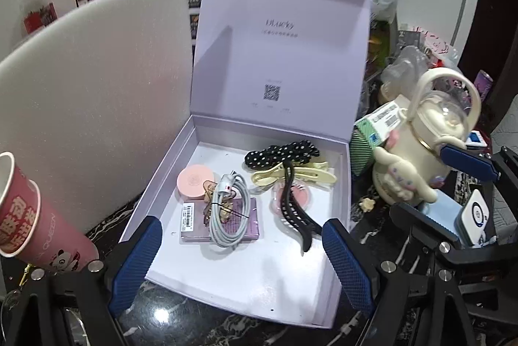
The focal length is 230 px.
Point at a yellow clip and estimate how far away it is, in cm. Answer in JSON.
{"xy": [296, 174], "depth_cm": 29.2}
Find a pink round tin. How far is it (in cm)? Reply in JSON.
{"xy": [194, 181], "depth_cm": 28.5}
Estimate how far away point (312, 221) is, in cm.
24.3
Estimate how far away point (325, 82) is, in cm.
25.0
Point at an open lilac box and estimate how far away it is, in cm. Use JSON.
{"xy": [164, 173], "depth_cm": 27.3}
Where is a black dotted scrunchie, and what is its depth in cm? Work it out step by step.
Pixel: (283, 152)
Edge pixels: (244, 162), (318, 150)
Span in pixels = √((318 - 244)² + (162 - 150)²) = 75 px
True span ≈ 10.0 cm
Depth = focal length · true span / span in pixels = 230 · 10.0 / 75 = 30.7 cm
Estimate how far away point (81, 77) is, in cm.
16.3
